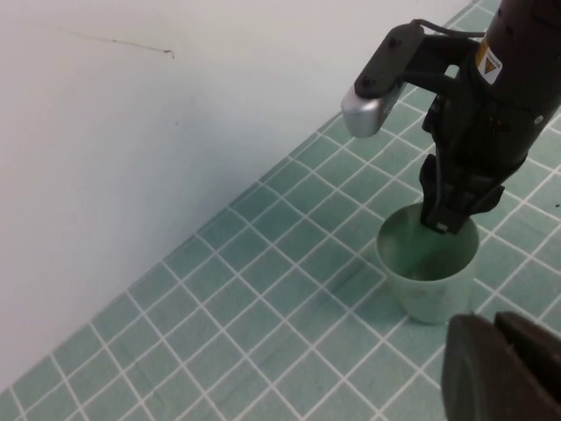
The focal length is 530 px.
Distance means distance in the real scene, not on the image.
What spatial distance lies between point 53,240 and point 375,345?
0.307m

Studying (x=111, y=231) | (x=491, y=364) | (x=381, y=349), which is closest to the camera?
(x=491, y=364)

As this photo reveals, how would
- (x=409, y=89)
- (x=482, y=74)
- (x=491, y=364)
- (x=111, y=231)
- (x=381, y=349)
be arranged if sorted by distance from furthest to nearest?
(x=409, y=89)
(x=111, y=231)
(x=381, y=349)
(x=482, y=74)
(x=491, y=364)

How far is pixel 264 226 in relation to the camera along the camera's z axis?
0.583m

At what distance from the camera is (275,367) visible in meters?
0.474

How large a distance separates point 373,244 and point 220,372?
192 mm

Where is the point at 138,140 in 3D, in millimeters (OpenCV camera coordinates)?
(-130, -72, 495)

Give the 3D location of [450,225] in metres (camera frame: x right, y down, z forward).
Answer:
(0.127, 0.006, 0.390)

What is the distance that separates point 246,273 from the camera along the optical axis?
0.551 meters

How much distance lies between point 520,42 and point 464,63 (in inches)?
2.32

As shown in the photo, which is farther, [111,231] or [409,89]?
[409,89]

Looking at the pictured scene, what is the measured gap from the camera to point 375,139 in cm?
61.9

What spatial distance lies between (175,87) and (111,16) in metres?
0.088

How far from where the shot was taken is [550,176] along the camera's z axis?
517 mm

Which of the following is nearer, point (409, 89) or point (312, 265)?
point (312, 265)

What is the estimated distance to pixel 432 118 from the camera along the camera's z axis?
362 millimetres

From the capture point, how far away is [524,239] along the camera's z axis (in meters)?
0.483

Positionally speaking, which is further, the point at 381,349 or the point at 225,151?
the point at 225,151

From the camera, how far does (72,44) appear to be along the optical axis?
1.358 feet

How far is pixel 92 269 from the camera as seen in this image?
1.765 ft

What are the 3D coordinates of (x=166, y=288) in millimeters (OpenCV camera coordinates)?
(-119, 77, 569)

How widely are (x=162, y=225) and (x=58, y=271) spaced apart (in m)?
0.112

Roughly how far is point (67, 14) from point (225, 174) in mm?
238
